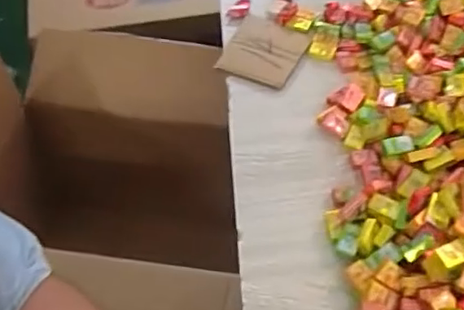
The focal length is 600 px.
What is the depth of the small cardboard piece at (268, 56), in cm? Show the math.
Opposite edges: (229, 40), (297, 65)
Physical size: about 7.8 cm
Size in the image = sqrt((297 - 229)^2 + (65 - 40)^2) = 72 px
Depth = focal length * physical size / size in the image = 600 * 7.8 / 72 = 65.0 cm
